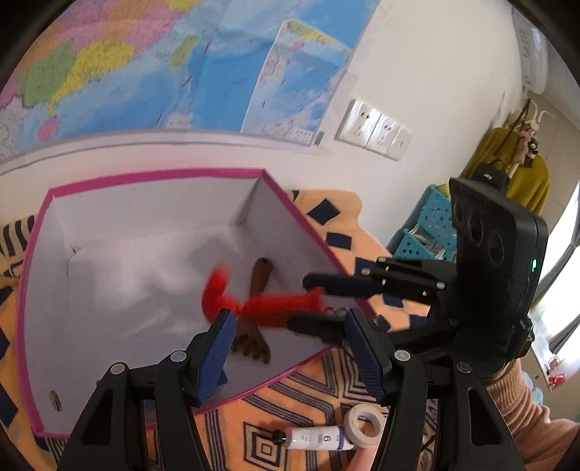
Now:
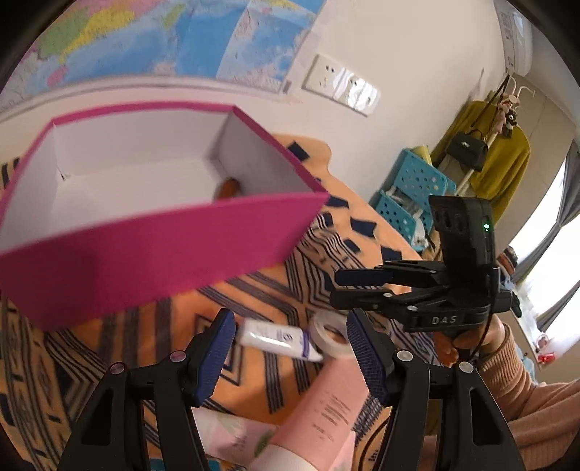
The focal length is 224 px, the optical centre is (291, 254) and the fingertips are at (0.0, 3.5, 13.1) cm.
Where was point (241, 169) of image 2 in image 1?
[274, 249]
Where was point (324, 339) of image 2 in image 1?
[356, 435]
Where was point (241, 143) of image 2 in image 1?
[271, 216]
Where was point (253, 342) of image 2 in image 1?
[298, 447]
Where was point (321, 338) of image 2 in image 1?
[354, 434]
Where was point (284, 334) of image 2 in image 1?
[324, 436]
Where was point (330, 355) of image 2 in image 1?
[360, 447]
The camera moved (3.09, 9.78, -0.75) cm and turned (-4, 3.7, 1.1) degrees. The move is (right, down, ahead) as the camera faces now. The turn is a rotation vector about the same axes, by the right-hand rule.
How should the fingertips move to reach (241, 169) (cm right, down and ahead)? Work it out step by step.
In image 1: (274, 249)
Lens distortion: too large to triangulate
Depth ≈ 30.5 cm
Right of the camera ≈ -7.2 cm
Down from the camera ≈ -12.4 cm
Offset = (right, down, depth) − fingertips = (-7.2, -12.4, 30.5) − (0.0, 3.5, 13.1) = (-7.2, -15.9, 17.4) cm
If I closed now, would that point be between the fingertips? no
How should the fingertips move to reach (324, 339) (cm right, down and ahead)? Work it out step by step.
In image 1: (356, 435)
Lens distortion: too large to triangulate
Depth ≈ 18.9 cm
Right of the camera ≈ 3.0 cm
Down from the camera ≈ 7.6 cm
Offset = (right, down, depth) − fingertips = (3.0, 7.6, 18.9) − (0.0, 3.5, 13.1) = (3.0, 4.1, 5.8) cm
If I closed now, would that point be between the fingertips? no
